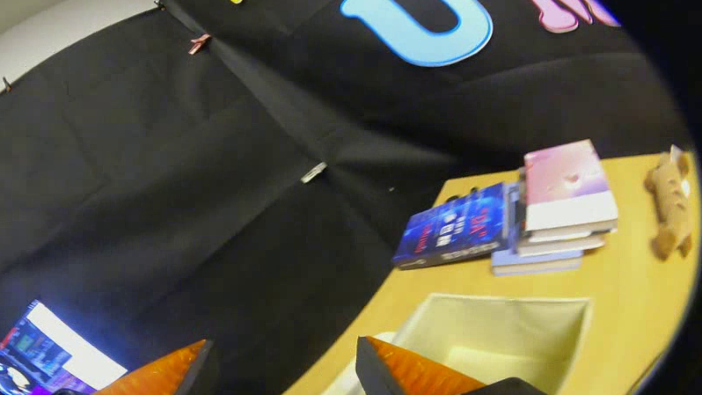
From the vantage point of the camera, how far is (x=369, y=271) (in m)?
1.067

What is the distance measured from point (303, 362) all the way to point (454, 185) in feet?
2.798

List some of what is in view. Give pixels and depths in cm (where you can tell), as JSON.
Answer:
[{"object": "wooden table", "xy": [632, 337]}, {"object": "lit screen", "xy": [47, 355]}, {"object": "dark blue book", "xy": [456, 228], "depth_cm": 56.5}, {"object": "cream storage box", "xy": [491, 333], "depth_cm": 29.2}]

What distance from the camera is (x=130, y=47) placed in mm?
740

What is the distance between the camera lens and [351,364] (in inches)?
18.30

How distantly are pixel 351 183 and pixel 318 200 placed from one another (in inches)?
5.53

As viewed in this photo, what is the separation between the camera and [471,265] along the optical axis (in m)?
0.524

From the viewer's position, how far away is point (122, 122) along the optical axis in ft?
2.328

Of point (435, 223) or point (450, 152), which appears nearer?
point (435, 223)

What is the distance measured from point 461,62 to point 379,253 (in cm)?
82.6

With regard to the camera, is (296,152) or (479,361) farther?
(296,152)

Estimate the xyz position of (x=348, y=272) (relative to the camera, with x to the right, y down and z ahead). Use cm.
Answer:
(-0.2, 30.9, 102.0)

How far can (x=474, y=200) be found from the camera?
59.6 centimetres

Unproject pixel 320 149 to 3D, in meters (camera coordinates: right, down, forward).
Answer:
(-0.105, -0.199, 1.034)

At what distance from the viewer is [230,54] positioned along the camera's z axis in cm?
88.6

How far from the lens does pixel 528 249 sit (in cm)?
40.8

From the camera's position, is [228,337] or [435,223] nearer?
[435,223]

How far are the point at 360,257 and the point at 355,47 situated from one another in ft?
2.647
